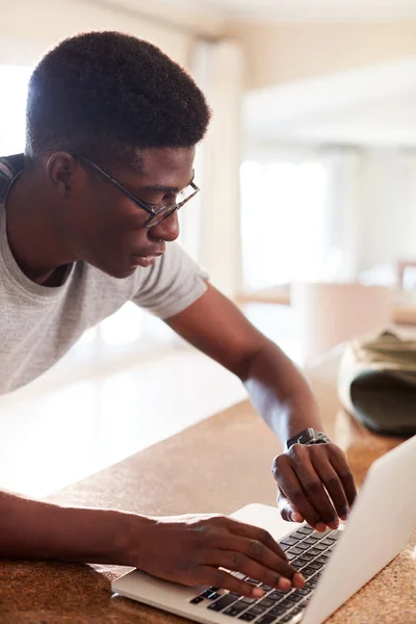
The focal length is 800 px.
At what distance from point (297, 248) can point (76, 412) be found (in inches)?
245

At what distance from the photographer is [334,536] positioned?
0.96 m

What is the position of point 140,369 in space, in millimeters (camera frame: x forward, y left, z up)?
(5777, 487, -419)

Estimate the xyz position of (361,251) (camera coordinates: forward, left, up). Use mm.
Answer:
(12469, -2402, 952)

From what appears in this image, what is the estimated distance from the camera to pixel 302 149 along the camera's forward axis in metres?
10.6

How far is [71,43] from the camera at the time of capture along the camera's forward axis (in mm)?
1083

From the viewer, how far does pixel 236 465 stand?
1.30 meters

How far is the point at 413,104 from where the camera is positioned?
7664mm

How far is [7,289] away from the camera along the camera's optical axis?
3.74ft

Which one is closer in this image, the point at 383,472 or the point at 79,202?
the point at 383,472

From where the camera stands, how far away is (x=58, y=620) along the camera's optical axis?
2.53 ft

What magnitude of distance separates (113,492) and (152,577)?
1.04 ft

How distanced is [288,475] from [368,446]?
0.44 m

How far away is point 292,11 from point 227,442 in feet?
16.1

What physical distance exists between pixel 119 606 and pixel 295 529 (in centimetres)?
27

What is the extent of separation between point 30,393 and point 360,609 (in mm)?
4310

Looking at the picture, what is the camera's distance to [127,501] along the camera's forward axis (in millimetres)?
1120

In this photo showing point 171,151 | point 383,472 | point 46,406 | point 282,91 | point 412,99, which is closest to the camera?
point 383,472

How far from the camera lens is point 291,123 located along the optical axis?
851 cm

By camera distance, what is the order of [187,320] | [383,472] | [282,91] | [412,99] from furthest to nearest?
[412,99]
[282,91]
[187,320]
[383,472]

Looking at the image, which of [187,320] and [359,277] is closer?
[187,320]

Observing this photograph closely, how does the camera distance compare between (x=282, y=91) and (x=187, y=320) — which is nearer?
(x=187, y=320)

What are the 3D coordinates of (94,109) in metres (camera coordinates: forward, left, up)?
(1.03, 0.15, 0.26)
